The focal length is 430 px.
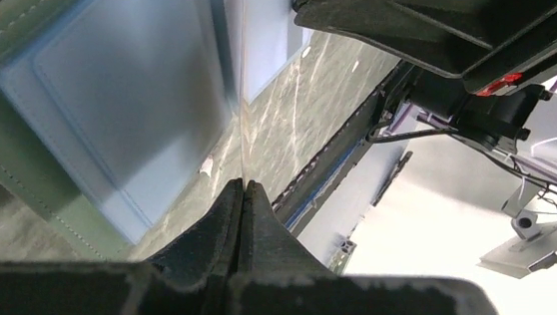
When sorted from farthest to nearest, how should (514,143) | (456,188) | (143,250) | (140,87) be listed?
(456,188) > (514,143) > (143,250) > (140,87)

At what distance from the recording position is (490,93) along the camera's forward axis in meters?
0.195

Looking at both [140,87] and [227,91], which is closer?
[140,87]

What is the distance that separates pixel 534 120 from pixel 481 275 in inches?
28.09

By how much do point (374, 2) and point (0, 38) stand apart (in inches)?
5.11

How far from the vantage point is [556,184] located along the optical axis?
797 millimetres

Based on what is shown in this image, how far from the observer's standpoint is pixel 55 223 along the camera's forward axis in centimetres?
12.4

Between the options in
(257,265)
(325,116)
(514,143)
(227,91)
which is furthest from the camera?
(514,143)

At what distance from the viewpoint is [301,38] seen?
201mm

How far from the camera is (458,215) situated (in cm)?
121.1

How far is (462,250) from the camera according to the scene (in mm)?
1145

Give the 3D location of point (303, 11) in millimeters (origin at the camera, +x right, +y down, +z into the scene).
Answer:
(10, -59, 171)

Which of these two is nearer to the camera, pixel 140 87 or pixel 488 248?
pixel 140 87

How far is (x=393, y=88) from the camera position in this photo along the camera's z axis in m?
0.474

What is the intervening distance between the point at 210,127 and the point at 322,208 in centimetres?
36.7

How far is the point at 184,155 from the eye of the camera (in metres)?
0.162

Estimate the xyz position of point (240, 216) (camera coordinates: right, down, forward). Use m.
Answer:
(-0.010, 0.015, 0.108)

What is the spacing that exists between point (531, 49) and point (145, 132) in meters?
0.147

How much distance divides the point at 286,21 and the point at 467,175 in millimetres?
1147

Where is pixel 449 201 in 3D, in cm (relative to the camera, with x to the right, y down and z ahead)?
(48.4, 12.5, 123.9)

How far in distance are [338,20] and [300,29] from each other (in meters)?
0.025

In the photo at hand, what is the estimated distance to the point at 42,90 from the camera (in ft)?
0.303

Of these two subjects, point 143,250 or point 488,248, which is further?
point 488,248
